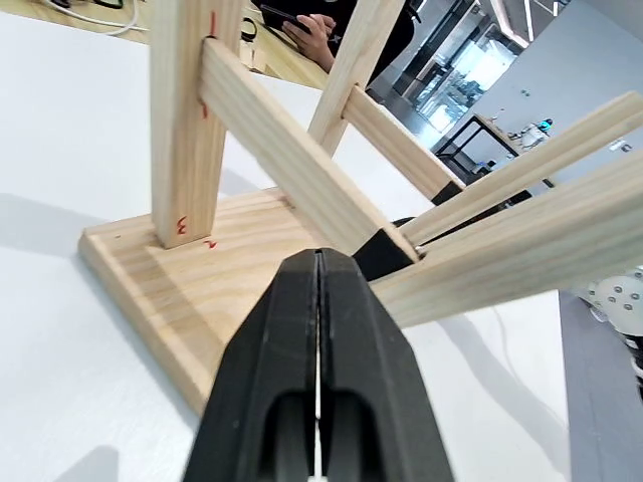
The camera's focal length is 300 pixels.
how much further is pixel [307, 82] than pixel [178, 402] from the cam
[A] 0.549 m
[B] 0.263 m
[A]
Is pixel [17, 170] farther from the camera than pixel [503, 259], or is it the other way around?
[A] pixel [503, 259]
[B] pixel [17, 170]
[B]
how far between pixel [307, 82] and pixel [339, 241]
[A] 1.025 m
[B] 0.707 m
[B]
Ranking pixel [78, 239] and pixel [339, 241] by distance from the camera, which comes out farther?
[A] pixel [339, 241]
[B] pixel [78, 239]
[B]
What's the straight distance from pixel [503, 259] over to pixel [138, 452]?
[A] 0.179 m
[B] 0.381 m
[A]
How far from the camera would you say pixel [138, 452] is?
[A] 0.092 m
[B] 0.146 m
[C] 0.369 m
[D] 0.232 m
[B]
How far does pixel [78, 239] sit from pixel [178, 402]?
[A] 0.051 m
[B] 0.172 m
[C] 0.115 m
[D] 0.077 m
[C]
